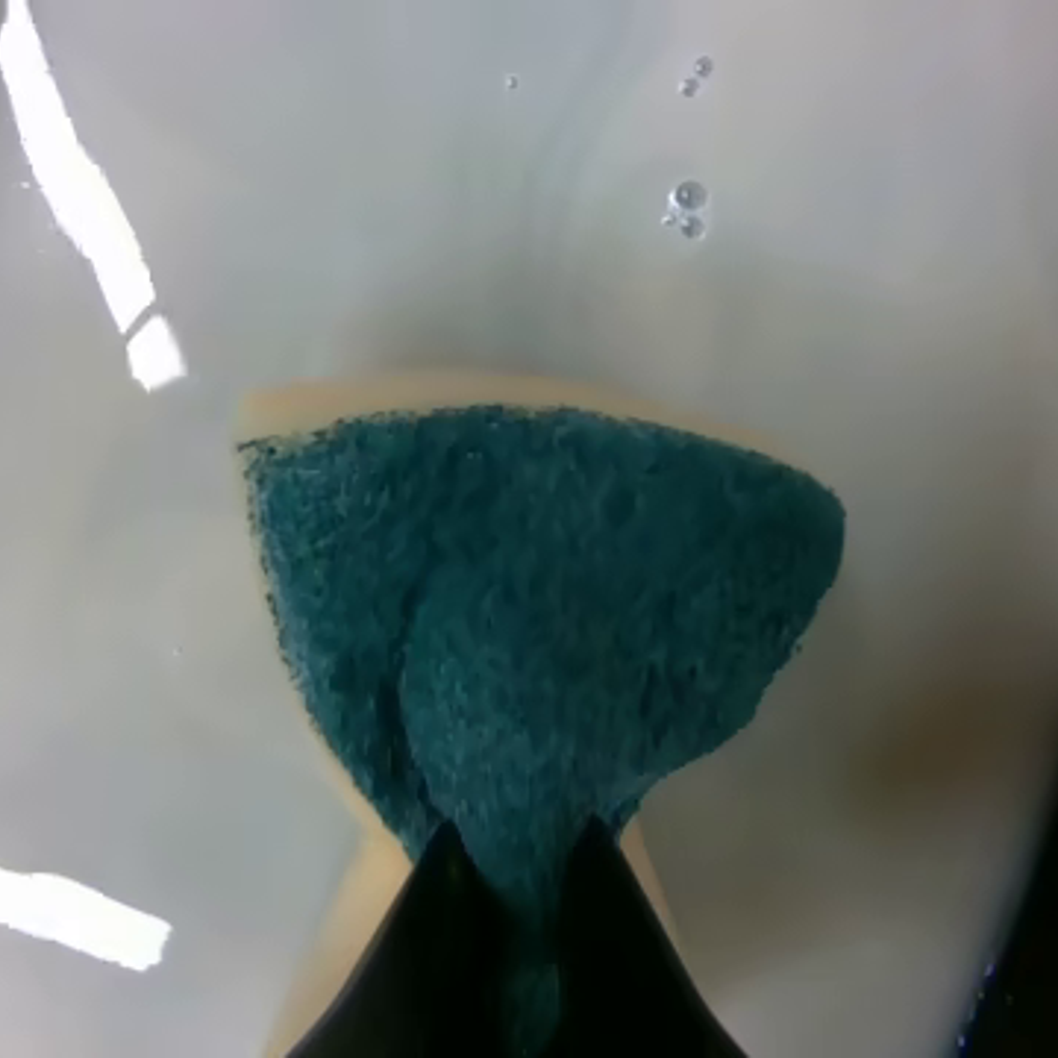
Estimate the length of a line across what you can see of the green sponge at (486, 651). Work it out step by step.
Physical span ≈ 5.3 cm
Opposite edges: (251, 502), (672, 770)
Apparent span = √((672 − 251)² + (770 − 502)²) = 499 px
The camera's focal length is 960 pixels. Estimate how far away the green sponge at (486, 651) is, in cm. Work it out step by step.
Depth = focal length × physical span ÷ apparent span = 960 × 5.3 ÷ 499 = 10.2 cm
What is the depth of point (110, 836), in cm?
12.4
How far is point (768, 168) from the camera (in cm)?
11.8
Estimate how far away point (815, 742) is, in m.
0.128
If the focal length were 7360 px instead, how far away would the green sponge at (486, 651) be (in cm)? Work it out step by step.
Depth = focal length × physical span ÷ apparent span = 7360 × 5.3 ÷ 499 = 78.2 cm
